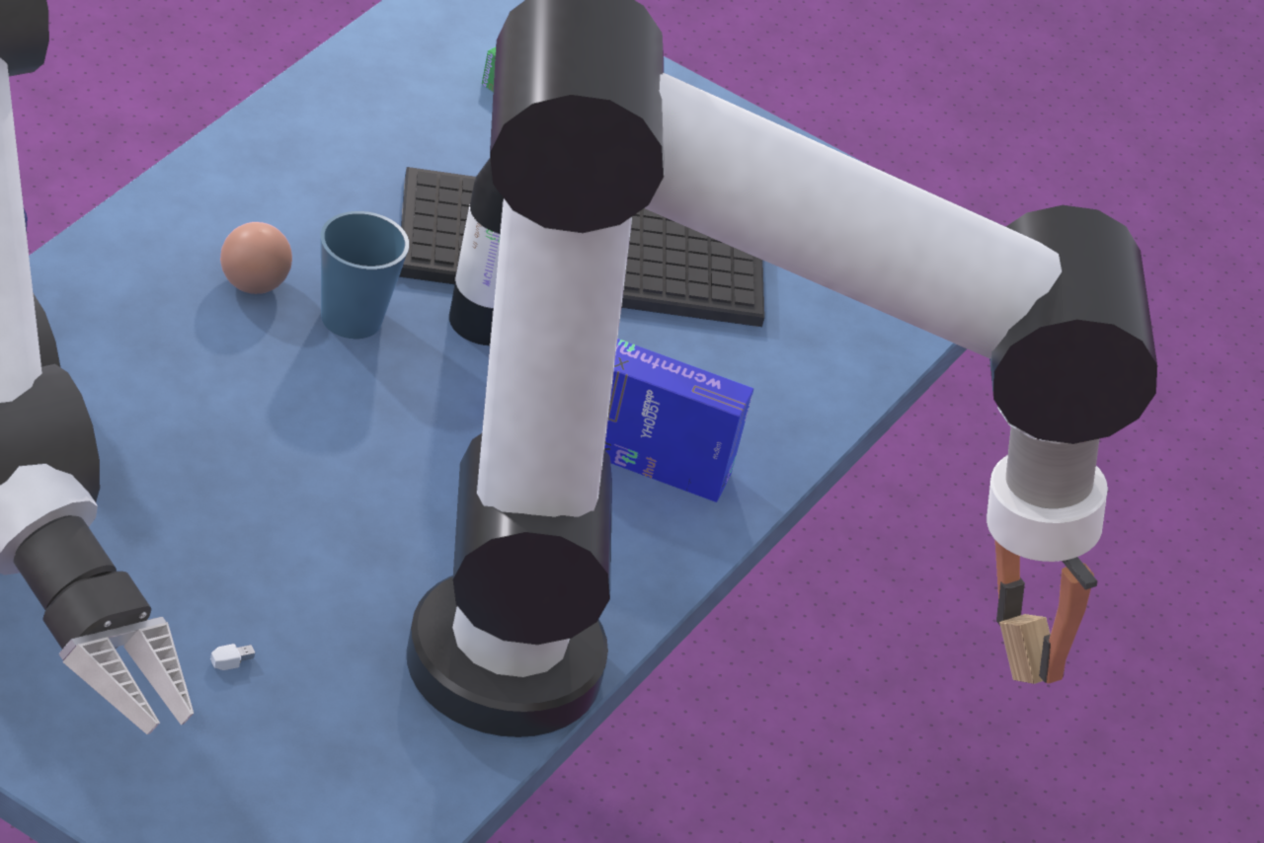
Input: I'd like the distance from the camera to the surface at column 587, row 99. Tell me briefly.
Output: That's 7.5 ft.
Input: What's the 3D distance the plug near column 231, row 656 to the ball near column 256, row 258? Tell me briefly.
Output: roughly 1.3 ft
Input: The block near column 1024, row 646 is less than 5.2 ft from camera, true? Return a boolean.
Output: false
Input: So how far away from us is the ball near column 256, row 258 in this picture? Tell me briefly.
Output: Its depth is about 9.6 ft.
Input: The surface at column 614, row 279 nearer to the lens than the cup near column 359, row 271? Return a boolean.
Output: true
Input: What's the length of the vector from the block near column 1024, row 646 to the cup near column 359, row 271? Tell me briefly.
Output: It's about 2.0 ft.
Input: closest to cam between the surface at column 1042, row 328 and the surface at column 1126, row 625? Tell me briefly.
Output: Looks like the surface at column 1042, row 328.
